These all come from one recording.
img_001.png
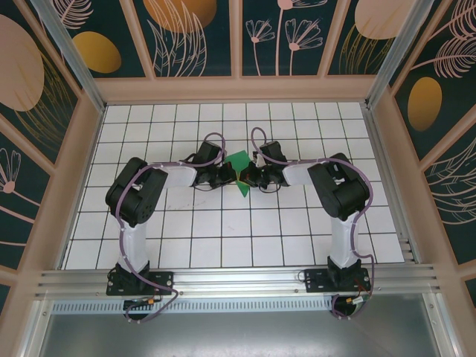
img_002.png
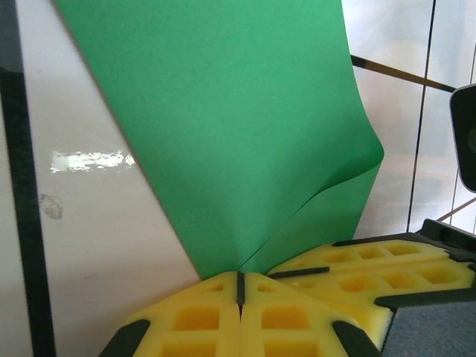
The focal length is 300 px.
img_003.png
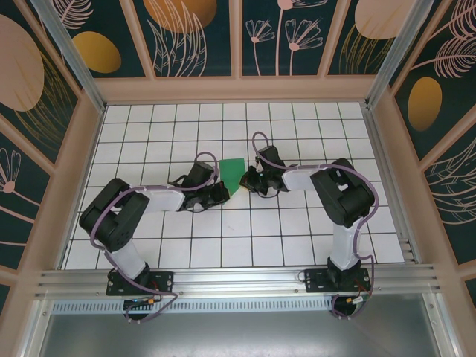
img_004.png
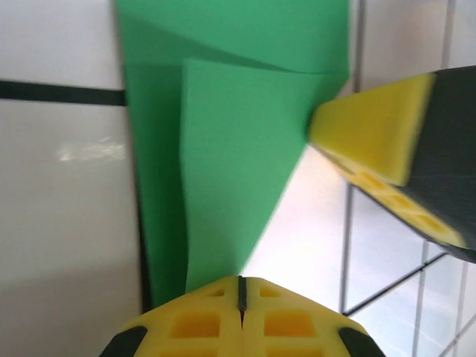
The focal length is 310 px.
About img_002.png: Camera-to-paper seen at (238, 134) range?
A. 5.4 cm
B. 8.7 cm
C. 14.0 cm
B
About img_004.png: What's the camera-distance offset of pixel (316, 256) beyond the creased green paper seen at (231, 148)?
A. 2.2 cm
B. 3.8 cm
B
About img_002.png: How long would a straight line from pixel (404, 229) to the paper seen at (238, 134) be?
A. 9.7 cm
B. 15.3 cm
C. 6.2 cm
B
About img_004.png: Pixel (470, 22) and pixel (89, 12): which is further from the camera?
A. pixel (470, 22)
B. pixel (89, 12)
A
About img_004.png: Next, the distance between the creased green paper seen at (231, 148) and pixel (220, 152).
0.4 cm
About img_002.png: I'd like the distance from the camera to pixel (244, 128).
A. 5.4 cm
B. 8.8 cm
B
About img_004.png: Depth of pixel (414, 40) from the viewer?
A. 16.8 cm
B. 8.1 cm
A
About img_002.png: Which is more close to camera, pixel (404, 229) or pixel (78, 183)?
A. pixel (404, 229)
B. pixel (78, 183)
B
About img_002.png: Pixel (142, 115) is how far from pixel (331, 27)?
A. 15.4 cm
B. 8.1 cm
B
